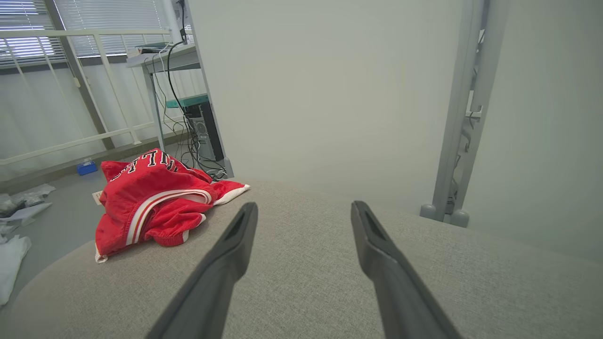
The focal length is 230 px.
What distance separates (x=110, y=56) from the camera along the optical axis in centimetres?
204.8

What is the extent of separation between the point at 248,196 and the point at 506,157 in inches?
22.25

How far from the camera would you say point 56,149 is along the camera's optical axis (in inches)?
78.54

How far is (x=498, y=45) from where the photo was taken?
0.423m

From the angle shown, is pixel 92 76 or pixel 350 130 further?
pixel 92 76

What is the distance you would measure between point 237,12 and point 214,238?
780 millimetres

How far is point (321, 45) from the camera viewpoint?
0.634 metres

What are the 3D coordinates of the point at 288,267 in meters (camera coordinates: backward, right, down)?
(-0.294, -0.016, 0.100)

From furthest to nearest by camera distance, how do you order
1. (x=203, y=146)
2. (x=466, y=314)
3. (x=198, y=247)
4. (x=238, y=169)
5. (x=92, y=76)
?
(x=92, y=76)
(x=203, y=146)
(x=238, y=169)
(x=198, y=247)
(x=466, y=314)

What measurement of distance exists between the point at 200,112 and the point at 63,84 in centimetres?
145.1

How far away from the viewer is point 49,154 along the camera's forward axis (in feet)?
6.529

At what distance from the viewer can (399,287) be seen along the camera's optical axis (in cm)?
6.6

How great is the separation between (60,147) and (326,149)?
8.484ft

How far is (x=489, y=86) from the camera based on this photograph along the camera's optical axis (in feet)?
1.501

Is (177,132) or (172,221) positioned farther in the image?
(177,132)

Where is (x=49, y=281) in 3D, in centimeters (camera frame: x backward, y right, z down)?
(-33.8, -38.9, 14.3)

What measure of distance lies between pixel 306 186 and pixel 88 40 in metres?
2.521

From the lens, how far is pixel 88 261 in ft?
1.196

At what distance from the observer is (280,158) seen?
93.7 centimetres

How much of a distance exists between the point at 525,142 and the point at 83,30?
9.855ft

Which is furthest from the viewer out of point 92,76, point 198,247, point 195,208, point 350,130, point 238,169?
point 92,76

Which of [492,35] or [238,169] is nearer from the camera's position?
[492,35]

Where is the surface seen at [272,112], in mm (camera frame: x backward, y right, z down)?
(-856, -108, -282)
